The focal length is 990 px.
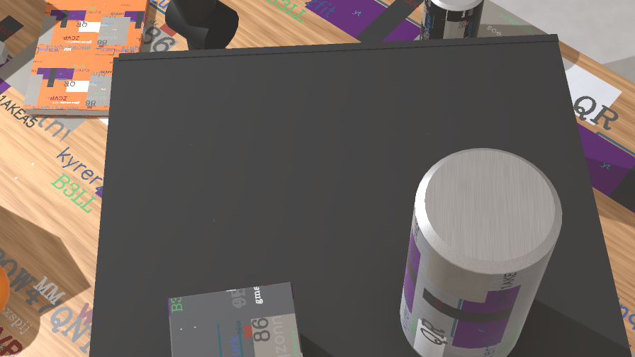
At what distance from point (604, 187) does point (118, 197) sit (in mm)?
754

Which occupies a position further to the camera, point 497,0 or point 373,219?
point 497,0

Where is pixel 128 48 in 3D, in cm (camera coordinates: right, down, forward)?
(-24.6, -16.9, 129.1)

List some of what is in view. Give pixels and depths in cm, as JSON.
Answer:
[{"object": "can", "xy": [477, 253], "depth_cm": 42.9}]

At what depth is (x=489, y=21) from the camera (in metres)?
1.33

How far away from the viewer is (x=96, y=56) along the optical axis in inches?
50.57

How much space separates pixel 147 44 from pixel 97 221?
0.27 m

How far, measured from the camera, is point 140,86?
2.085ft

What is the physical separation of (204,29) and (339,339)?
0.67 meters

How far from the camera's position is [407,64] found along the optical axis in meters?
0.64

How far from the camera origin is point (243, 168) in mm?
601

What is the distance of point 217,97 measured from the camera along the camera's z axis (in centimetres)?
63.0

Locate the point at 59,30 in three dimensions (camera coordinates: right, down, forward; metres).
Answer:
(-0.341, -0.195, 1.309)

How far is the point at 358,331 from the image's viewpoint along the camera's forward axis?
542 mm

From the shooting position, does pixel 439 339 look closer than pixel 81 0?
Yes

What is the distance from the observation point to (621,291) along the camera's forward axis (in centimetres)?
111.2

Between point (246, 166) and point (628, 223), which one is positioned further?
point (628, 223)

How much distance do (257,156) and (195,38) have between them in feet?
1.89
